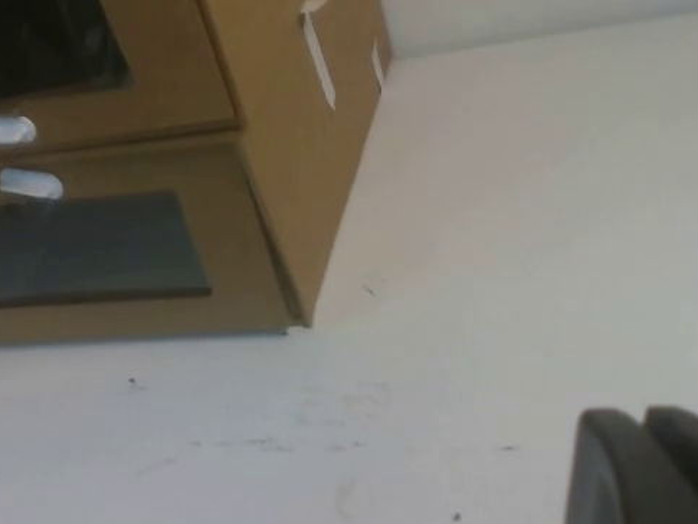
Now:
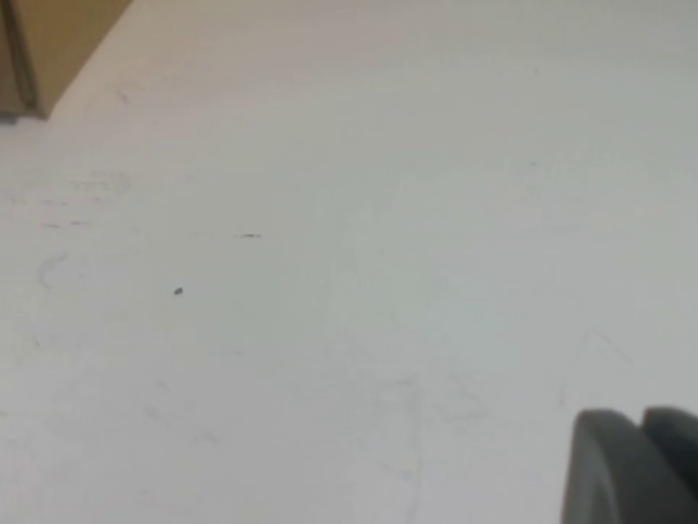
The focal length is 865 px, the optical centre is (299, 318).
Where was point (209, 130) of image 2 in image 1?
[452, 324]
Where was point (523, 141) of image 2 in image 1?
out of view
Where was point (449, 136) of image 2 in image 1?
[685, 309]
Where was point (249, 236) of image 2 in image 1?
[508, 449]
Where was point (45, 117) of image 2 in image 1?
[309, 325]
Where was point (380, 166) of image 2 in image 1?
[620, 354]
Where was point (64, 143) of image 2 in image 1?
[329, 352]
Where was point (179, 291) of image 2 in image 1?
[456, 517]
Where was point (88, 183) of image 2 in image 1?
[358, 397]
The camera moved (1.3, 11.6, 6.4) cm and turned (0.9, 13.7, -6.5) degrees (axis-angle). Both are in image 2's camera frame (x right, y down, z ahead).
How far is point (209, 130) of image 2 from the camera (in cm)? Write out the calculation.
Match in image 1: (452, 324)
Lens distortion: small
Without the rotation = (452, 324) rotated by (-0.9, -13.7, 6.5) degrees = (242, 343)
Shift in y = 343 - 130 = 213 px
Pixels from centre = 343 - 318 = 25 px
Depth = (focal length * move down - pixels from centre * move ahead) / shift = (865 * 11.6 - 25 * 6.4) / 213 = (10034 - 160) / 213 = 9874 / 213 = 46.4 cm
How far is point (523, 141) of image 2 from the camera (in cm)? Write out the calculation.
Match in image 1: out of view, so can't triangulate
Depth ~ 44.9 cm
